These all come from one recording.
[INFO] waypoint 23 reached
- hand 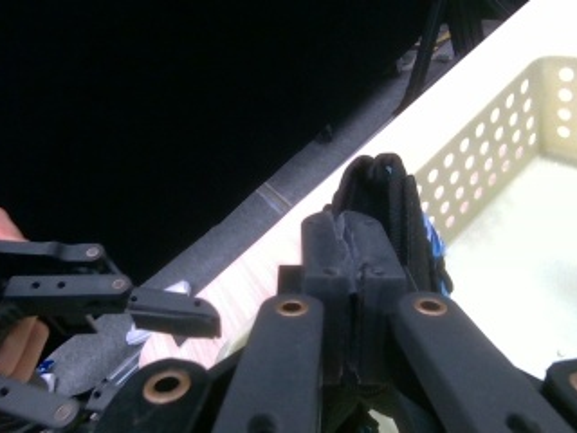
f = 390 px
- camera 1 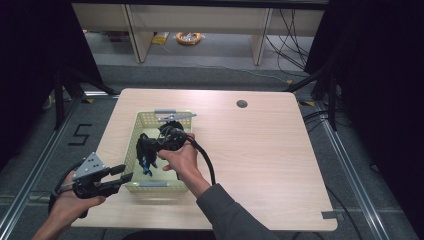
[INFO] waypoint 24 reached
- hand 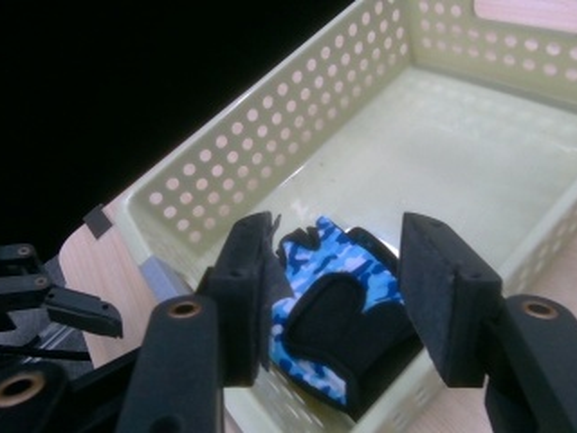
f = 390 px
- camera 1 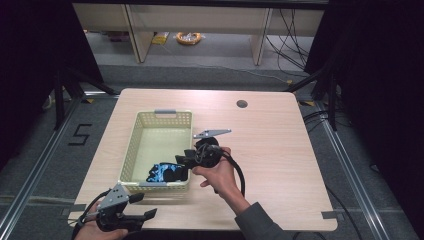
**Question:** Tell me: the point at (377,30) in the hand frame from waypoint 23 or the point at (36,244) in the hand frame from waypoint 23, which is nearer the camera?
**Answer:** point at (36,244) in the hand frame from waypoint 23

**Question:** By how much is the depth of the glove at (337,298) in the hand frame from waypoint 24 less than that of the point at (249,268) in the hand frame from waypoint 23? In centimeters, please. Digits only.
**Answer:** 14.3

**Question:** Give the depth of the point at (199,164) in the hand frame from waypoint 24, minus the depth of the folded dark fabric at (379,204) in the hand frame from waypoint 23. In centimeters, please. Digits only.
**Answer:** 14.3

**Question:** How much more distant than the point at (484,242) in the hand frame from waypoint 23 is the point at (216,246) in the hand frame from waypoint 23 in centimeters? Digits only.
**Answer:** 89.3

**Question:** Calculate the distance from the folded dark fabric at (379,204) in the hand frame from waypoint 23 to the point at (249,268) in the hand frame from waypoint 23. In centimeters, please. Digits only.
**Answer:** 24.5

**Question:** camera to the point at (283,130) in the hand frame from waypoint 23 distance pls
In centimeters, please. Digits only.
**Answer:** 99.8

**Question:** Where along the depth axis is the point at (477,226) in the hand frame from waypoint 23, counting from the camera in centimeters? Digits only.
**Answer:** 27.9

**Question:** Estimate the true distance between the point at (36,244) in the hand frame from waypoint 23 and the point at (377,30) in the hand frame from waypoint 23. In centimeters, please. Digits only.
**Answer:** 103.5

